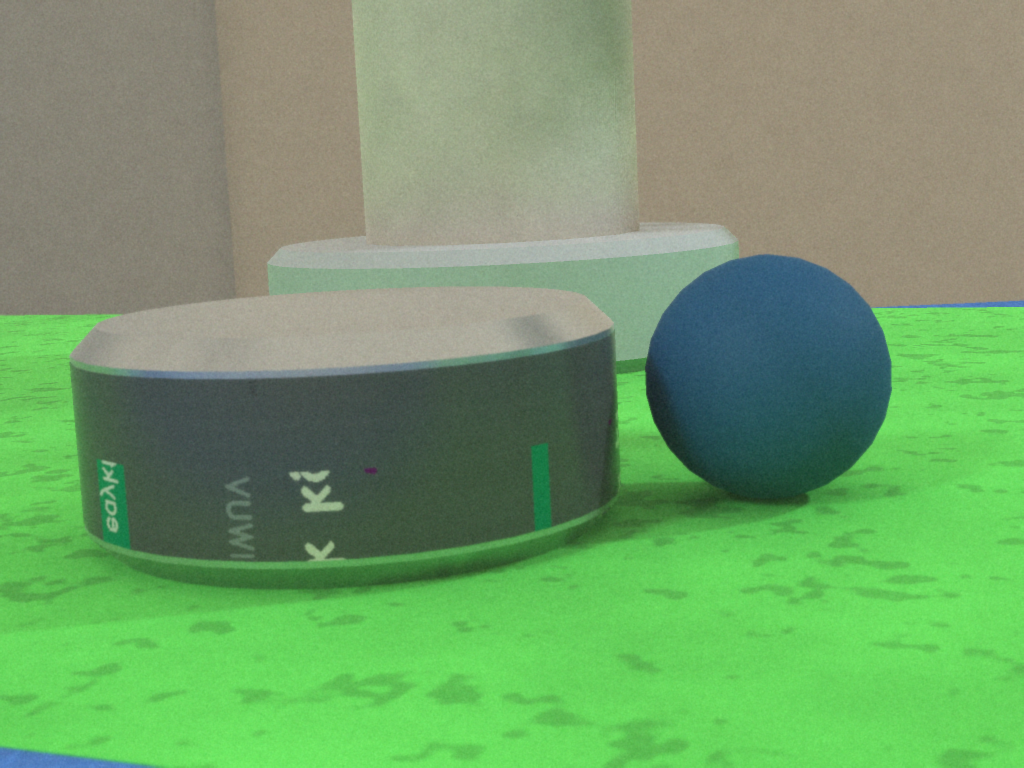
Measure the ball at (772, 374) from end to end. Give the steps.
Physical span ≈ 3.9 cm
Endpoints: (659, 431), (878, 322)
Apparent span = √((878 - 659)² + (431 - 322)²) = 245 px
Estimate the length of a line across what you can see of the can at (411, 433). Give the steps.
Physical span ≈ 8.1 cm
Endpoints: (78, 455), (617, 421)
Apparent span = √((617 - 78)² + (455 - 421)²) = 540 px
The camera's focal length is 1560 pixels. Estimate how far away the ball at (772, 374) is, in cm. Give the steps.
Distance = focal length × physical span / apparent span = 1560 × 3.9 / 245 = 24.8 cm
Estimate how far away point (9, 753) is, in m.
0.158
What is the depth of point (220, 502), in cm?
21.1
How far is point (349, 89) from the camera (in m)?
4.320
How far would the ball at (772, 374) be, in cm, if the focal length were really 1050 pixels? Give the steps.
Distance = focal length × physical span / apparent span = 1050 × 3.9 / 245 = 16.7 cm
